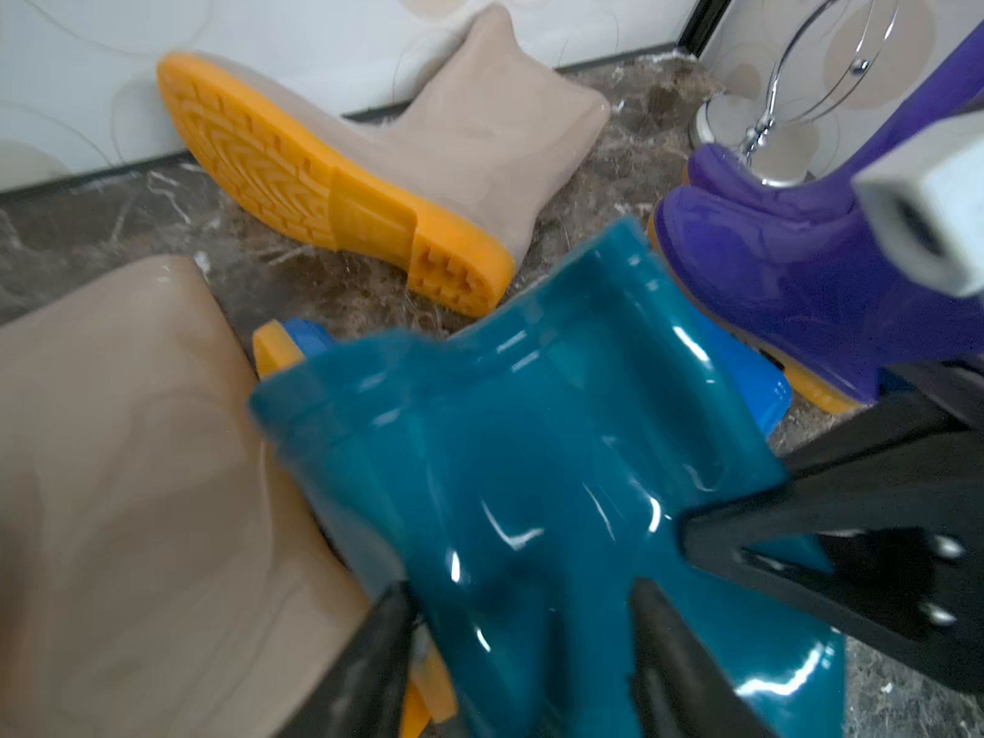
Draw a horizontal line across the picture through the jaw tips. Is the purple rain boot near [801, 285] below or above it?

Above.

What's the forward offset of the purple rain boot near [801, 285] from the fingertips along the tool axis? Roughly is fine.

10 inches.

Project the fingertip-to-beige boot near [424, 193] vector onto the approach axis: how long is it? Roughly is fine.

9 inches.

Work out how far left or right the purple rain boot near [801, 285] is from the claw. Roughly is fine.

8 inches right.

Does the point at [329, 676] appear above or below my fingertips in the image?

Below.

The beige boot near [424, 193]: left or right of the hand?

Left.

